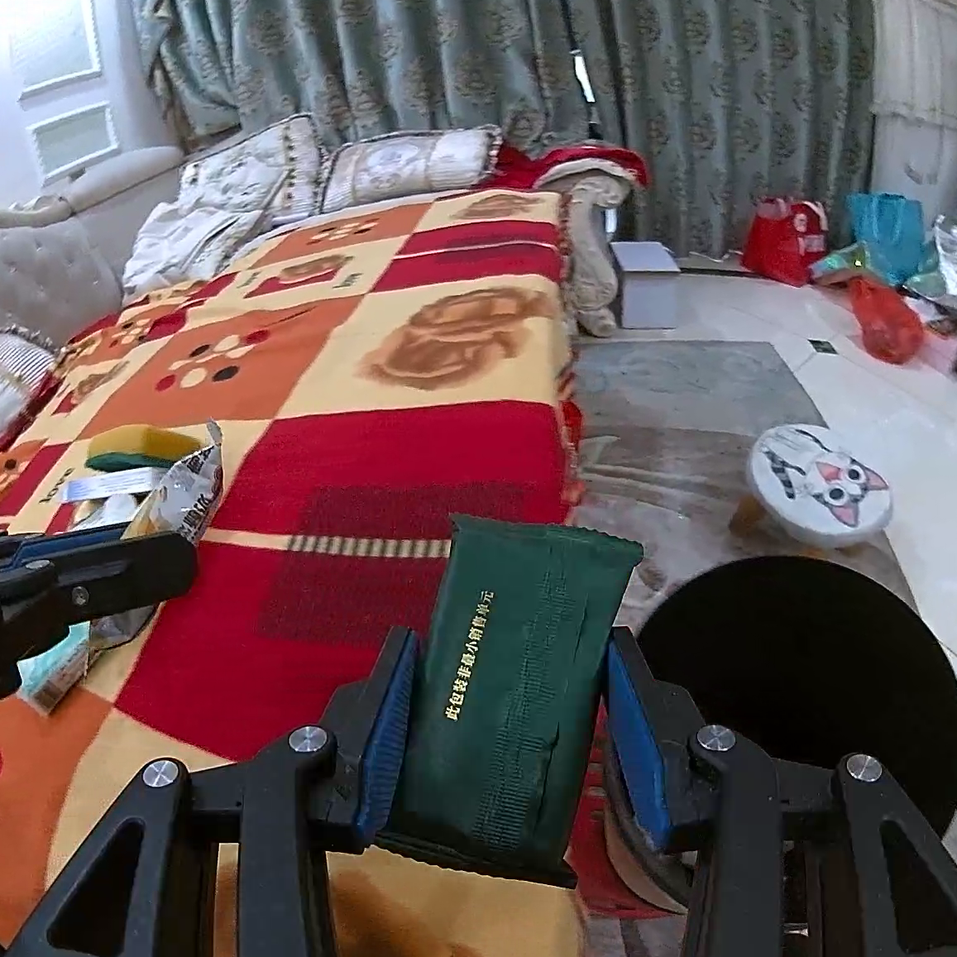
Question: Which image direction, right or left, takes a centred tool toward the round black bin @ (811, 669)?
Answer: Right.

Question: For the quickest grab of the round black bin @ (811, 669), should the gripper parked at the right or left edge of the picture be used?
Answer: Right.

